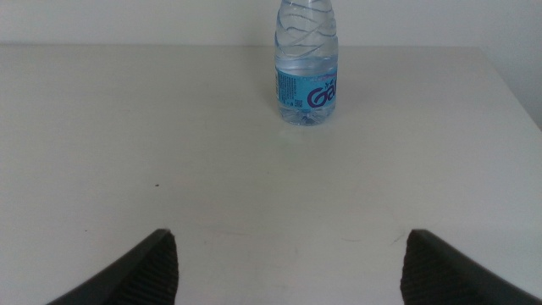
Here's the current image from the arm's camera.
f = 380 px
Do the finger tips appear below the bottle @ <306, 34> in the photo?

Yes.

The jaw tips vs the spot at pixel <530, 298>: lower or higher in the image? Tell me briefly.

The jaw tips are higher in the image.

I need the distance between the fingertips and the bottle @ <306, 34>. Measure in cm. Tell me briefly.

29.7 centimeters, roughly.

